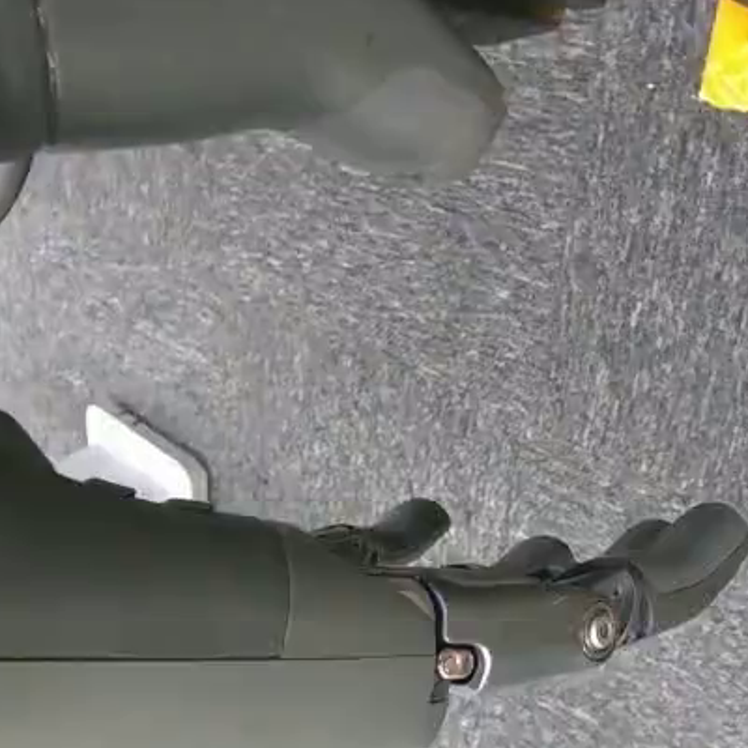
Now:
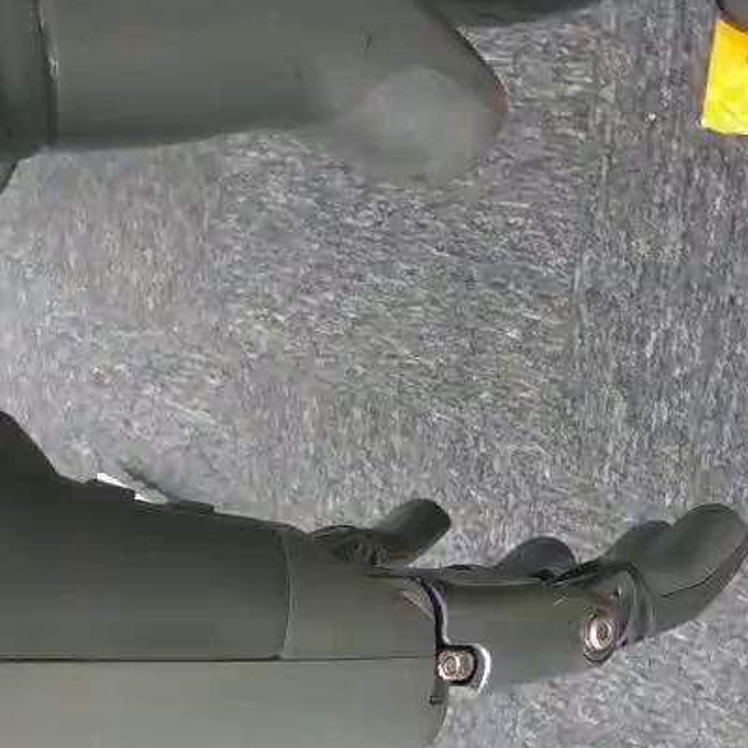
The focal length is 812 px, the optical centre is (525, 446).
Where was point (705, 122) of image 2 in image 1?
[703, 95]
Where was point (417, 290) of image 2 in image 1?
[411, 245]
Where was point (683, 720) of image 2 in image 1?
[646, 679]
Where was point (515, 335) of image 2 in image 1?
[504, 296]
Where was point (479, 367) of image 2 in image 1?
[468, 324]
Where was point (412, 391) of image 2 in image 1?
[401, 344]
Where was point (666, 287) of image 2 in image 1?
[654, 258]
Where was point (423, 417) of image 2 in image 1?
[411, 371]
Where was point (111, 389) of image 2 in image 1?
[104, 322]
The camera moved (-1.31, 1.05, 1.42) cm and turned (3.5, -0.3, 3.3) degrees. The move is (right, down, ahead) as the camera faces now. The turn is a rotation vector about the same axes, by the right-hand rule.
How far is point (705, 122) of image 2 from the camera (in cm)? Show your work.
Same point in image 1: (703, 95)
Lens distortion: small
Without the rotation = (703, 95) rotated by (-3.5, 0.3, -3.3) degrees = (684, 143)
Disparity in x = 684 - 705 = -21 px
Pixels from centre = 684 - 525 = 159 px
Depth = (focal length · move right - pixels from centre · move ahead) / disparity = (812 · (-1.31) - 159 · 1.42) / (-21) = (-1063.72 - 225.78) / (-21) = -1289.5 / (-21) = 61.4 cm
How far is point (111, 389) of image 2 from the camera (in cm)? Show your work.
Same point in image 1: (104, 322)
Lens distortion: small
Without the rotation = (104, 322) rotated by (-3.5, 0.3, -3.3) degrees = (107, 397)
Disparity in y = 397 - 389 = 8 px, too small to triangulate
Depth ≈ 120.8 cm
